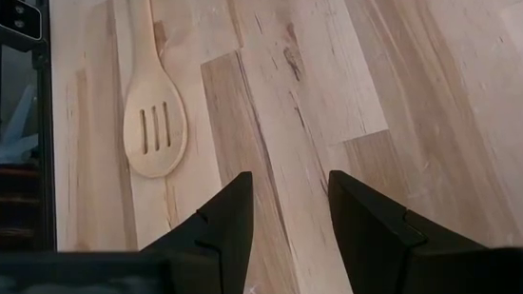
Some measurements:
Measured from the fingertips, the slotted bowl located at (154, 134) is 20.3 cm away.
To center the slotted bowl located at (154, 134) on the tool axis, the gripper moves 11.2 cm left and 4.6 cm down.
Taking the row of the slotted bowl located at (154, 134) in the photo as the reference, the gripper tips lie below it.
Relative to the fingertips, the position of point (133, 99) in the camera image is higher.
